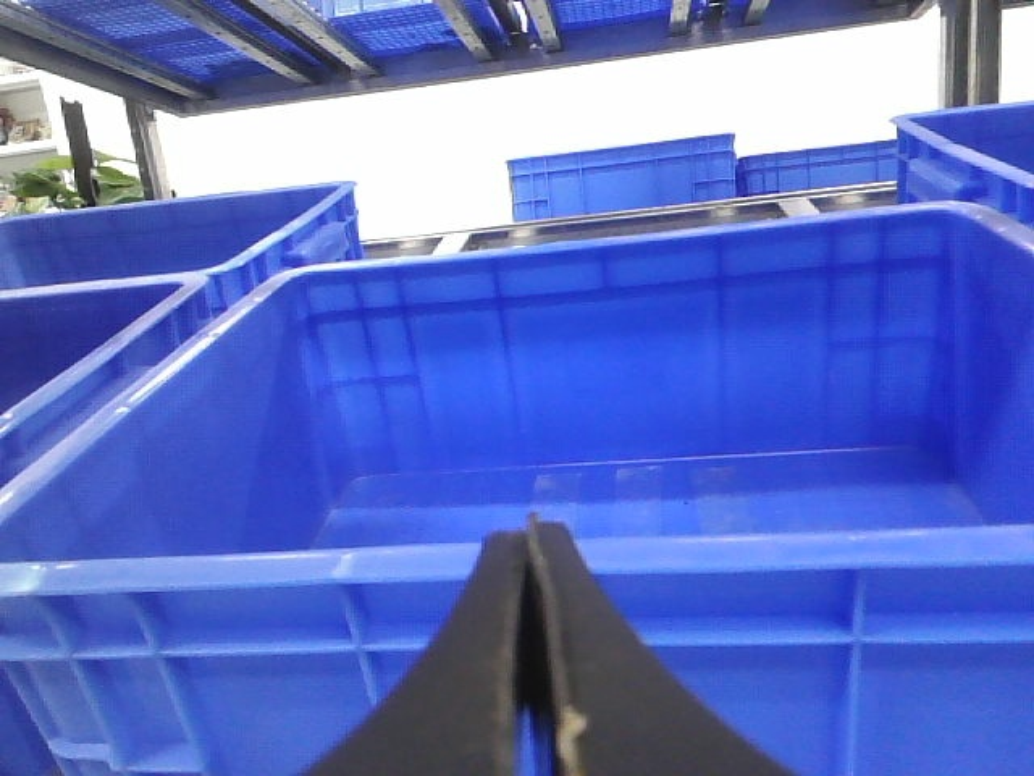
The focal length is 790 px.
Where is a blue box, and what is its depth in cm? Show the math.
Position in the image: (676, 170)
Edges: (512, 191), (734, 165)
Size in the image = sqrt((734 - 512)**2 + (191 - 165)**2) = 224 px
Real size ~ 41.4 cm
Depth = focal length * real size / size in the image = 790 * 41.4 / 224 = 146.0 cm
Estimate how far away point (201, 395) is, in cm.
40.5
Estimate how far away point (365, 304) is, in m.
0.525
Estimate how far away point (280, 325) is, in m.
0.498
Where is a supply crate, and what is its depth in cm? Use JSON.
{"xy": [971, 154], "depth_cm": 58.7}
